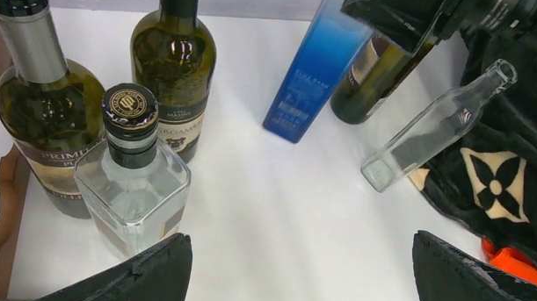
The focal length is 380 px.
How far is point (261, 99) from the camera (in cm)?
58.2
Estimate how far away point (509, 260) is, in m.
0.592
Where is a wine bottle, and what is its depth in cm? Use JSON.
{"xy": [174, 49], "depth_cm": 31.4}
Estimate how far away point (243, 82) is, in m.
0.582
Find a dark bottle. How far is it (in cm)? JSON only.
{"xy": [383, 65], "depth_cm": 50.5}
